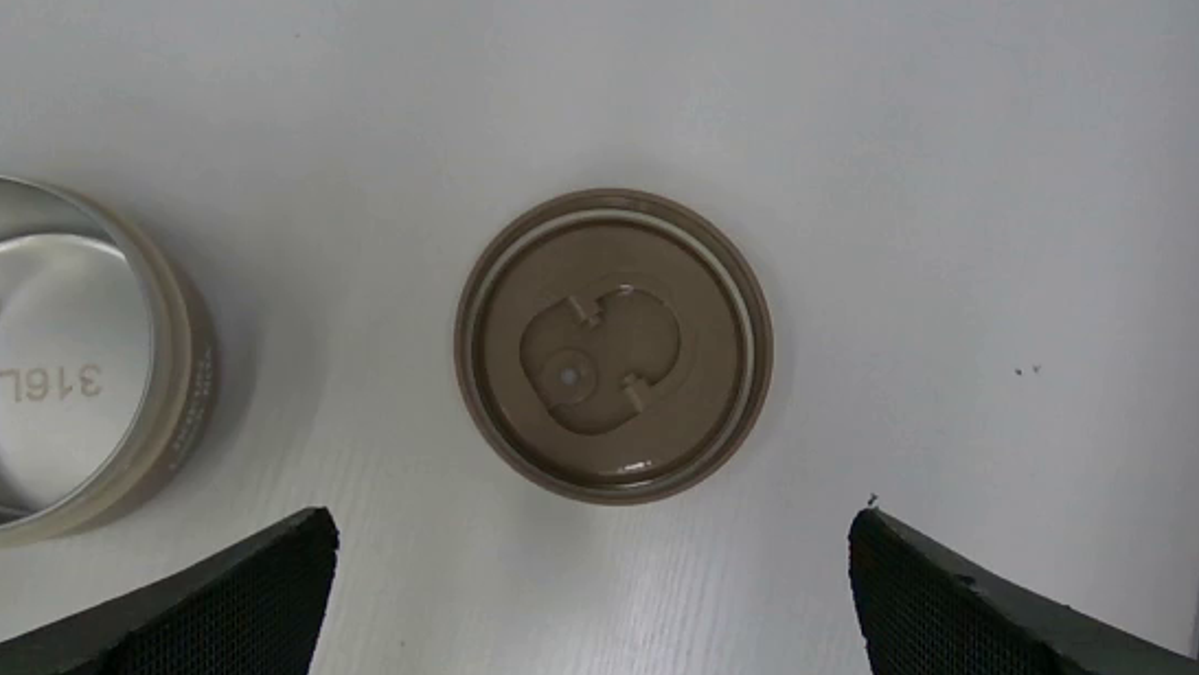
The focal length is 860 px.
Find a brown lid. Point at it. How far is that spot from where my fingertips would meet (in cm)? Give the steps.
Where the fingertips would meet: at (585, 527), depth ≈ 14.9 cm
Brown lid: at (614, 336), depth ≈ 31.9 cm
Ahead = object depth − fingertip depth = 31.9 − 14.9 = 17.0 cm
Right of the fingertips ≈ 0.7 cm
Down from the fingertips ≈ -4.8 cm
Straight-line distance = √(ahead² + right² + down²) = √(17.0² + 0.7² + (-4.8)²) = 17.7 cm
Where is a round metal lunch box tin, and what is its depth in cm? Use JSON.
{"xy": [60, 342], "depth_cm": 30.2}
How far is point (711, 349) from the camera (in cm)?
31.9
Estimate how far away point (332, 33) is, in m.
0.329
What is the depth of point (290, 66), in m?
0.326
